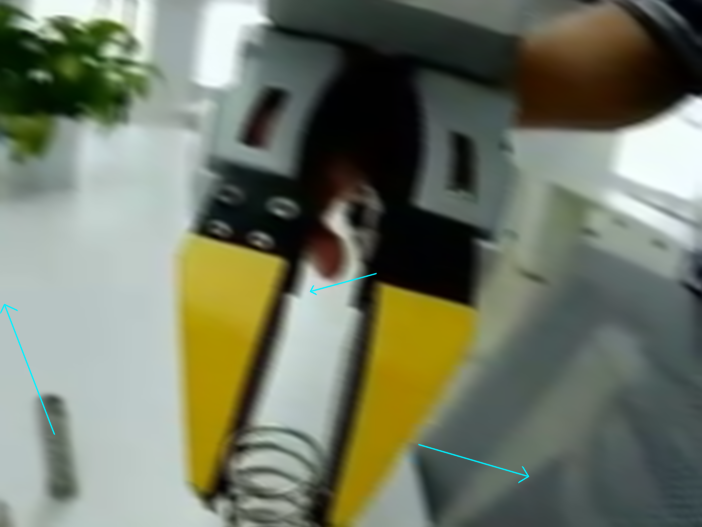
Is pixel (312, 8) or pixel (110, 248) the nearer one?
pixel (312, 8)

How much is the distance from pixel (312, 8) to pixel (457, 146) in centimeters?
around 5.8 cm

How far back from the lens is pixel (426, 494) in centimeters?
around 30.6 cm

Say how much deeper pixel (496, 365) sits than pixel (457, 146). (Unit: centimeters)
around 16.2 cm

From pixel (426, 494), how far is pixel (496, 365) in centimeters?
around 9.5 cm

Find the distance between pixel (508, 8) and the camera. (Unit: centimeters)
around 12.8 cm

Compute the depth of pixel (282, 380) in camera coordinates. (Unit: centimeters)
around 36.2 cm

